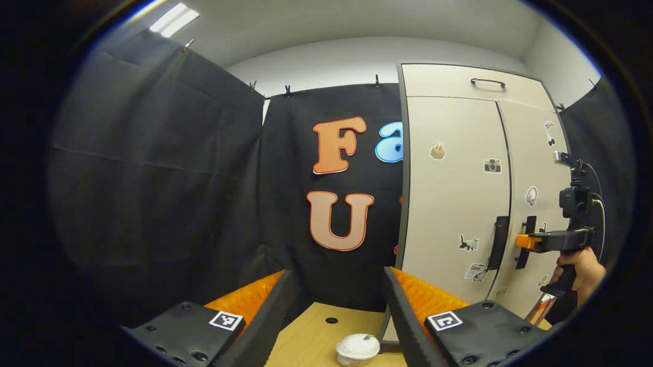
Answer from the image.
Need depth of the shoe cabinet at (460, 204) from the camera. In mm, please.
~363 mm
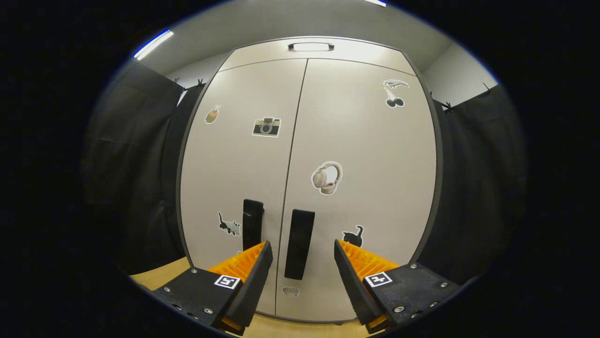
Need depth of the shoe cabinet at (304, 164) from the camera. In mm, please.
~230 mm
